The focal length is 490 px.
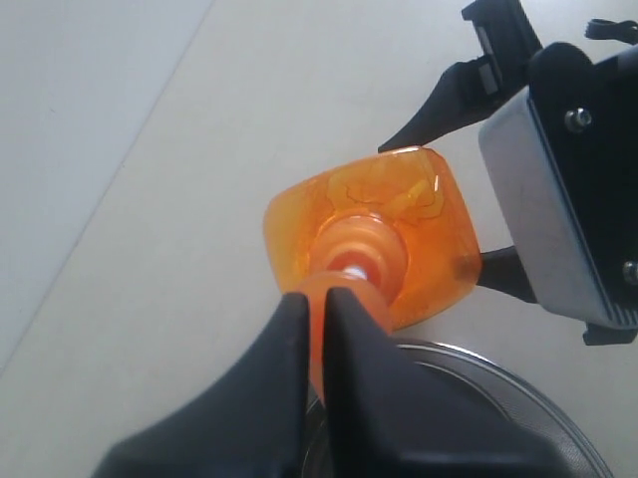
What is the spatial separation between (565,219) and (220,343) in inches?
10.87

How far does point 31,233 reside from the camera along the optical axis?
1.326 feet

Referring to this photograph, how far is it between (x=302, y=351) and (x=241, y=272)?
29.9 centimetres

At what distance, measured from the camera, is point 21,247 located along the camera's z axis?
39.9cm

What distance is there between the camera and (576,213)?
14.2 centimetres

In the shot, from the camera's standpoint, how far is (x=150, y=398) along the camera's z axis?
1.156 ft

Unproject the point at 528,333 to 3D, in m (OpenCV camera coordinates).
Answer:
(0.145, 0.079, 0.337)

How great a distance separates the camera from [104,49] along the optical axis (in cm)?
43.8

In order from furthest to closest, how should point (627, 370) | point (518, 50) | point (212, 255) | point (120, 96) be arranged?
1. point (120, 96)
2. point (212, 255)
3. point (627, 370)
4. point (518, 50)

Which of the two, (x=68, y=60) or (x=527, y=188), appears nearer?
(x=527, y=188)

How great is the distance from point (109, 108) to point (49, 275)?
0.519 feet

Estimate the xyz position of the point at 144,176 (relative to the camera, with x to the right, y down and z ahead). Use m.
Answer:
(-0.154, -0.036, 0.440)

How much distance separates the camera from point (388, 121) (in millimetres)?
433

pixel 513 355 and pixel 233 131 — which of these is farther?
pixel 233 131

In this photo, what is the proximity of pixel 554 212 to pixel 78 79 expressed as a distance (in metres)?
0.400

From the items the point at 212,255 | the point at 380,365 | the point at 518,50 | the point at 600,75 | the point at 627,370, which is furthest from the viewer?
the point at 212,255

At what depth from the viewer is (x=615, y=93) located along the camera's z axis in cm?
14.8

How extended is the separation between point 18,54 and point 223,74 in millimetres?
179

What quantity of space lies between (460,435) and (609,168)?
11.8 centimetres

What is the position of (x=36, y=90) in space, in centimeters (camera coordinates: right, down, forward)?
(-21.7, -9.8, 38.4)

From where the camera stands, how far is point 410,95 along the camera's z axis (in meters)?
0.443

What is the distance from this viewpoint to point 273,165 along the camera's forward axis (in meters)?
0.429

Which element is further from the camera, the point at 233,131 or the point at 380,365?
the point at 233,131
